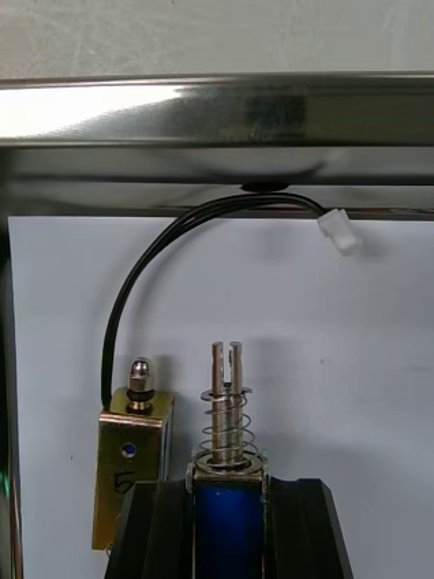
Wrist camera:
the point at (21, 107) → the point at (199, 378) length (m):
0.069
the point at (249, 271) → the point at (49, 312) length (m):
0.047
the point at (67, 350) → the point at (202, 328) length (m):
0.032
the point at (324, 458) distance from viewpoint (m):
0.126
